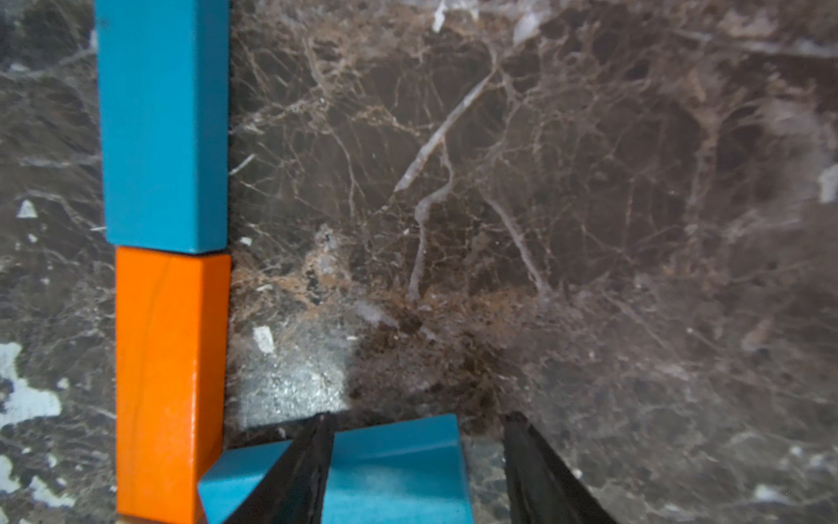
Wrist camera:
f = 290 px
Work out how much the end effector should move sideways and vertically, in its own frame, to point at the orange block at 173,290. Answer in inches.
left 3.0 inches, then up 1.6 inches
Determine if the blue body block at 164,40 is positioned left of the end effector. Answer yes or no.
yes
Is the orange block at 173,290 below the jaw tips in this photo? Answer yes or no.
no
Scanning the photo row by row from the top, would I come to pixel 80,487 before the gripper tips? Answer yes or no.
no
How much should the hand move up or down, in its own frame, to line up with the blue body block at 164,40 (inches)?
up 4.0 inches
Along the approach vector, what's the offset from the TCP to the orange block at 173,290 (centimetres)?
1.4 centimetres
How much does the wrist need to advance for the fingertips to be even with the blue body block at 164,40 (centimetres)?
3.5 centimetres
